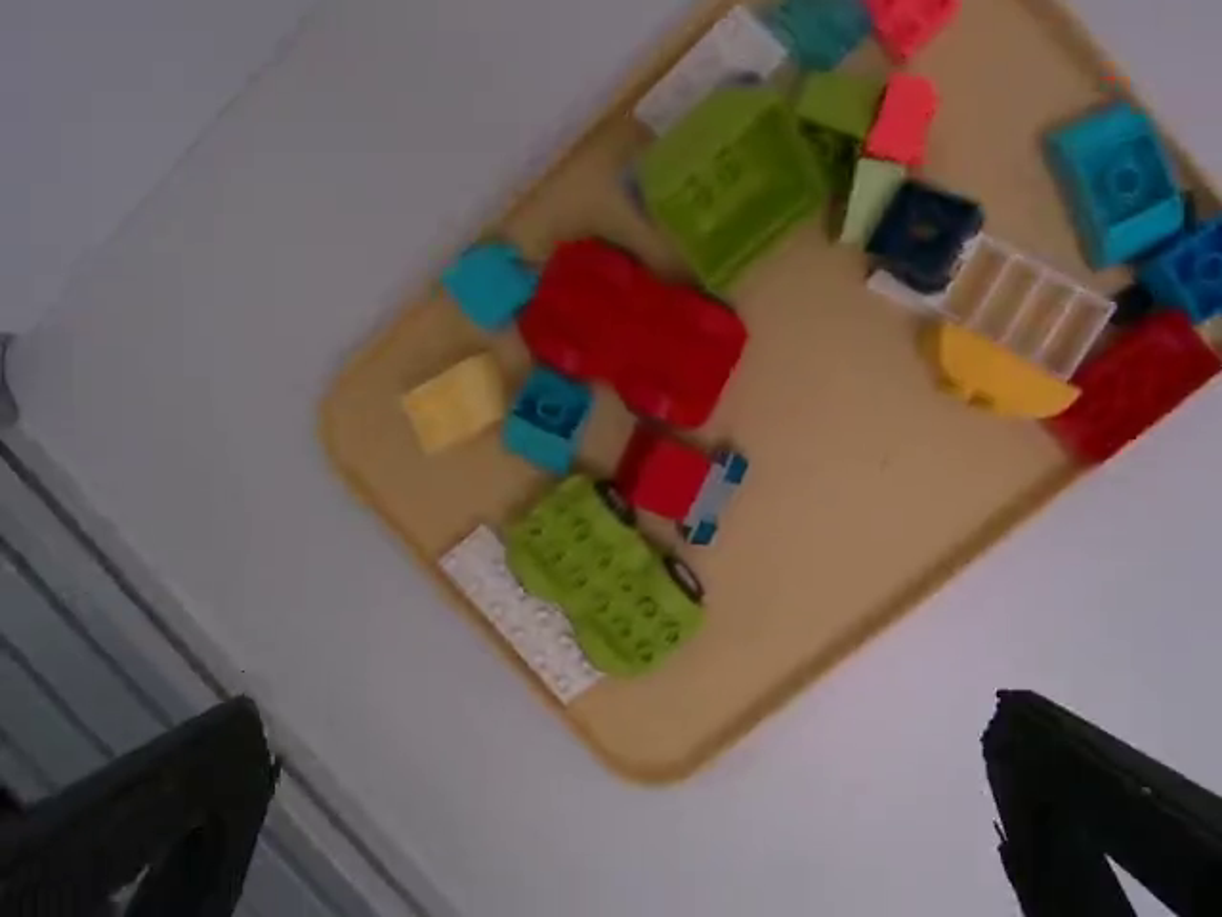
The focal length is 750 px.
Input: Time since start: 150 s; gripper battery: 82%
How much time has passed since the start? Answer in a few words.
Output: 150 s
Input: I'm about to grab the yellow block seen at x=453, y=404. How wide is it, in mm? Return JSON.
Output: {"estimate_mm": 49}
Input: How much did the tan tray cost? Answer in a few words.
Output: Can't tell from the photo.
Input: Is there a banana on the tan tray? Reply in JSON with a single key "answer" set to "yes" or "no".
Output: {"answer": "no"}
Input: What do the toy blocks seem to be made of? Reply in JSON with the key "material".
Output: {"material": "plastic"}
